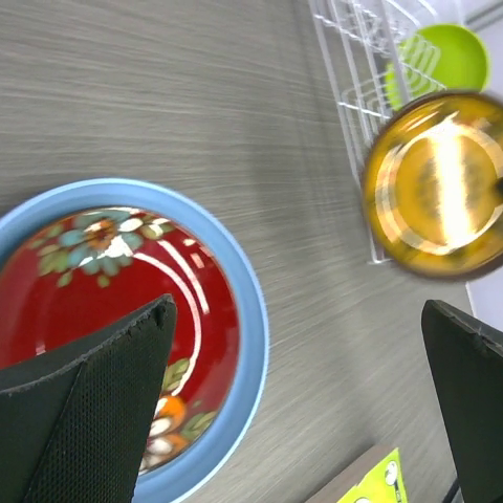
The side-to-side move that centers the gripper on the light blue plate seen at (174, 481) is 7.9 cm to the left.
The side-to-side move that centers the gripper on the yellow plate seen at (439, 215) is 10.9 cm to the right.
The side-to-side move that centers the gripper on the red plate seen at (102, 262) is 12.3 cm to the left.
The gripper's remaining advance to be level with the yellow plate seen at (439, 215) is 15.7 cm.
